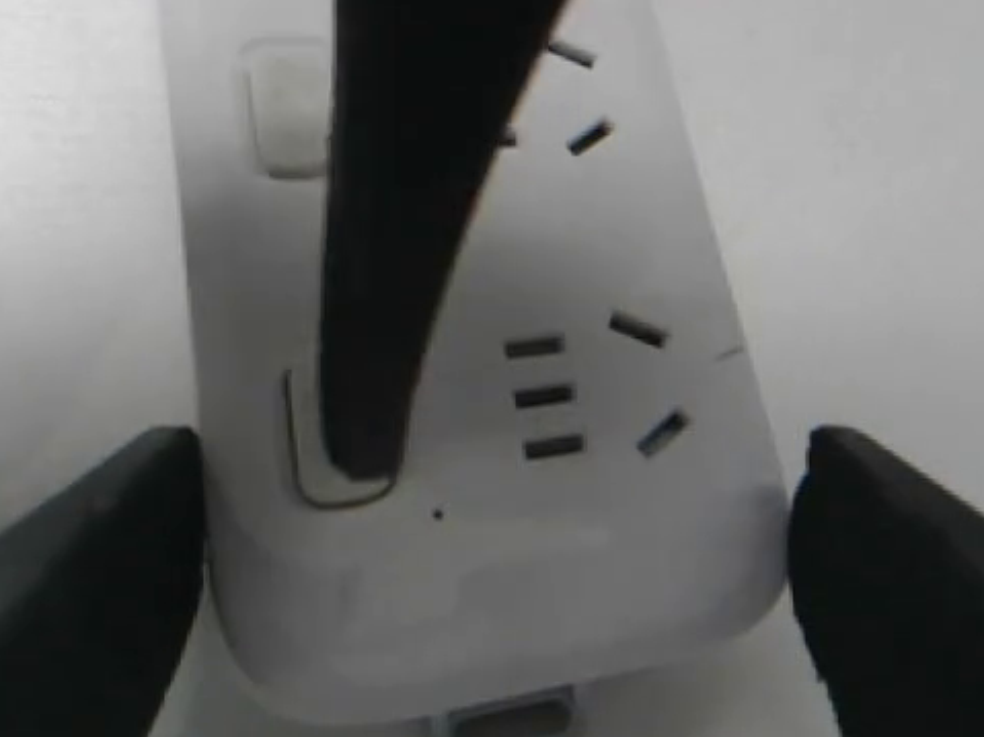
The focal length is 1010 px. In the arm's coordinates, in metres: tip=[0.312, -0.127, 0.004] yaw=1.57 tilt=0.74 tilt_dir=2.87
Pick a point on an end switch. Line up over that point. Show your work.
End switch: at (305, 475)
Spot straight below the gripper: (509, 544)
Offset right in the image ≈ -0.025 m
Offset up in the image ≈ 0.006 m
Image right, in the arm's axes = (cos(yaw), sin(yaw)) = (cos(1.57), sin(1.57)) = (0.001, 1.000)
Image up, in the arm's axes = (-sin(yaw), cos(yaw)) = (-1.000, 0.001)
Move = offset right · image right + offset up · image up = -0.025 · (0.001, 1.000) + 0.006 · (-1.000, 0.001) = (-0.006, -0.025) m
Goal = tip + move = (0.312, -0.127) + (-0.006, -0.025) = (0.306, -0.152) m
Length of the move = √((-0.006)² + (-0.025)²) = 0.026 m
Lined up before moving (within 0.02 m)? 0.026 ≥ 0.02, so no
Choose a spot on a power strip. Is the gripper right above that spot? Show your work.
Power strip: at (520, 547)
Spot straight below the gripper: (509, 544)
Offset right in the image ≈ -0.001 m
Offset up in the image ≈ -0.001 m
Image right, in the arm's axes = (cos(yaw), sin(yaw)) = (cos(1.57), sin(1.57)) = (0.001, 1.000)
Image up, in the arm's axes = (-sin(yaw), cos(yaw)) = (-1.000, 0.001)
Move = offset right · image right + offset up · image up = -0.001 · (0.001, 1.000) + (-0.001) · (-1.000, 0.001) = (0.001, -0.001) m
Goal = tip + move = (0.312, -0.127) + (0.001, -0.001) = (0.313, -0.128) m
Length of the move = √(0.001² + (-0.001)²) = 0.001 m
Lined up (within 0.02 m)? 0.001 < 0.02, so yes
